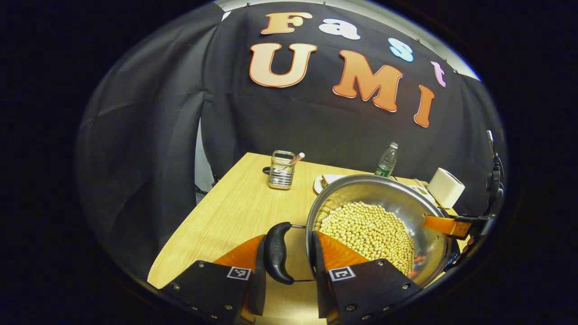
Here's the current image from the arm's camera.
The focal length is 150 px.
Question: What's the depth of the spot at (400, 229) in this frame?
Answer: Looks like 193mm.

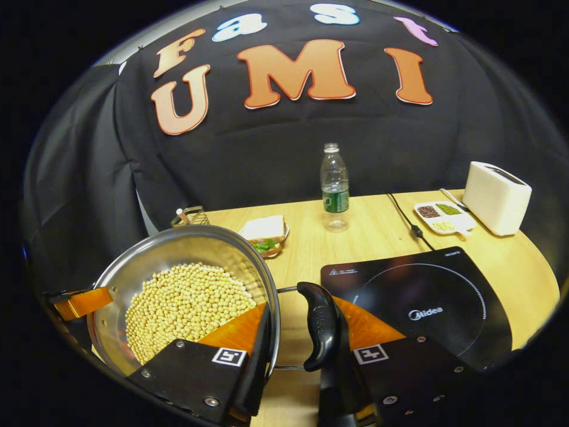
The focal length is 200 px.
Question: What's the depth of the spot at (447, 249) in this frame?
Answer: Looks like 235mm.

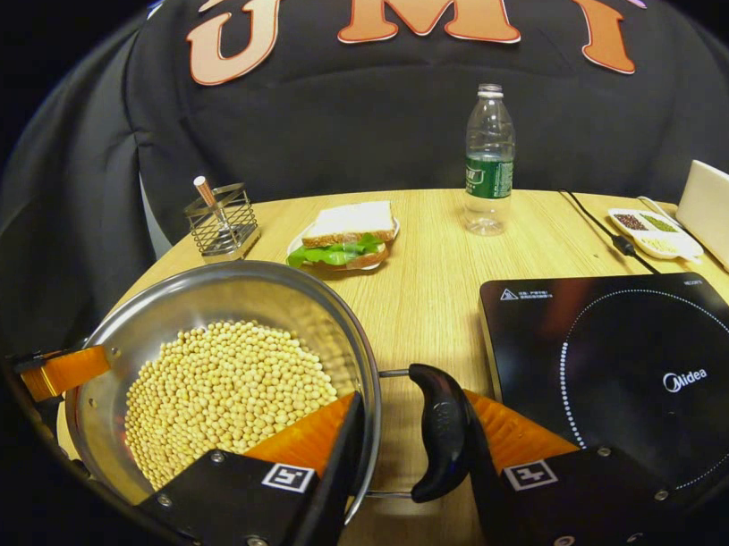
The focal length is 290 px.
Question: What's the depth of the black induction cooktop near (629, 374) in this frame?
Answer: Looks like 110mm.

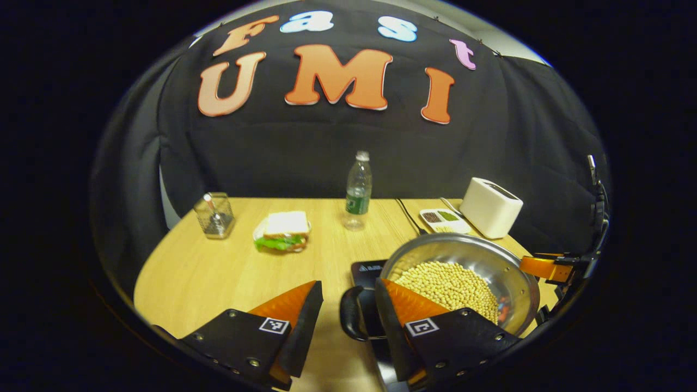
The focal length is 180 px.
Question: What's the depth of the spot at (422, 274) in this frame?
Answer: Looks like 219mm.

